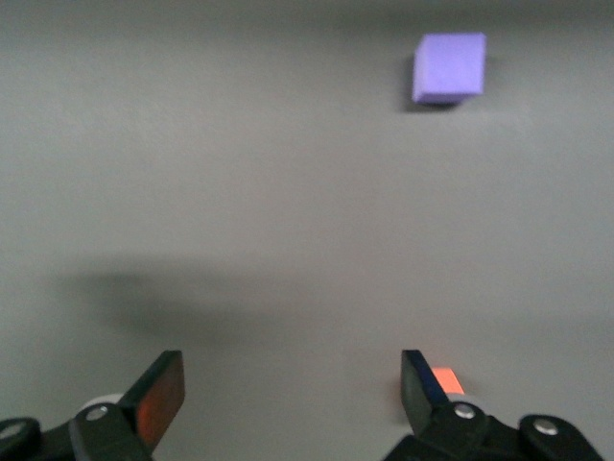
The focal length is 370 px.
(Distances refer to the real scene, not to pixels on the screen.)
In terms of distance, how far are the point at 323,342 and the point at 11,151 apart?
0.513 m

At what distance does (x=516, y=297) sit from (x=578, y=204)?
139 mm

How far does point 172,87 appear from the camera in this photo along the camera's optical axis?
0.483 m

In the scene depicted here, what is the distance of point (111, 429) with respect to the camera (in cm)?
9.8

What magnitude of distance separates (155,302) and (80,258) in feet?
0.416

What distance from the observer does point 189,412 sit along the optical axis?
21.88 inches

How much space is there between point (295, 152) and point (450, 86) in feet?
0.648

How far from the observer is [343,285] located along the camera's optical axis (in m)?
0.504

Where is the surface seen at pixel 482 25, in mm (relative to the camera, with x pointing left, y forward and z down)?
(-206, 439, -247)

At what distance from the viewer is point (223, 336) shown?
20.91 inches

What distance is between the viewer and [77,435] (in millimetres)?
96

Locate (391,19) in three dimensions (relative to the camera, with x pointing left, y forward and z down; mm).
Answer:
(-100, 447, -258)

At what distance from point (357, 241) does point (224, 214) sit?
18.2cm

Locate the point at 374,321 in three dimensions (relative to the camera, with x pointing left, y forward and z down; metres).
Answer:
(-0.089, 0.508, 0.122)

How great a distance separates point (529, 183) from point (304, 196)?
0.284 meters

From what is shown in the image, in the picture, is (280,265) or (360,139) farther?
(280,265)

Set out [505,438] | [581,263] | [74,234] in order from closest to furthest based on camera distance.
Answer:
[505,438], [581,263], [74,234]

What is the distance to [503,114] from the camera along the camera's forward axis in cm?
45.3

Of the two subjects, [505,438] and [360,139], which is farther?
[360,139]

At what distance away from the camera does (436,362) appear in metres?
0.509

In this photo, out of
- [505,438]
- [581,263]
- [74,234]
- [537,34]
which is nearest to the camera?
[505,438]

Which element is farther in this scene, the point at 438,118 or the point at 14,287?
the point at 14,287

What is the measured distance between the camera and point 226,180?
0.495m
